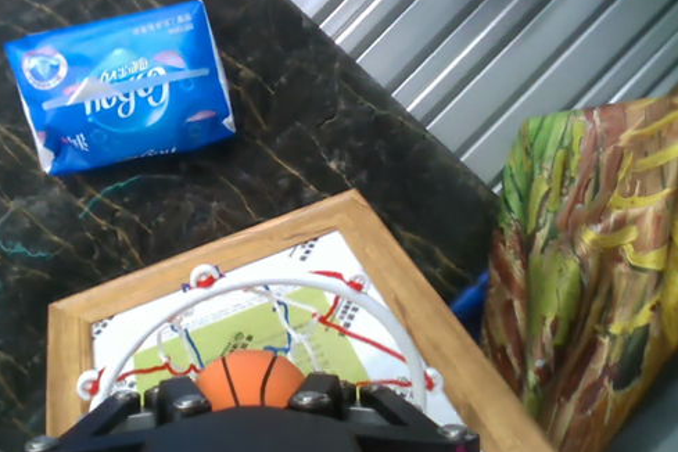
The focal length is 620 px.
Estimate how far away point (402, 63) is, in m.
0.504
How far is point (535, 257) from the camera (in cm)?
47.8
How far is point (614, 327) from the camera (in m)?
0.447
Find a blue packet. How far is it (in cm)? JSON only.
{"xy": [122, 85], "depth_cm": 42.7}
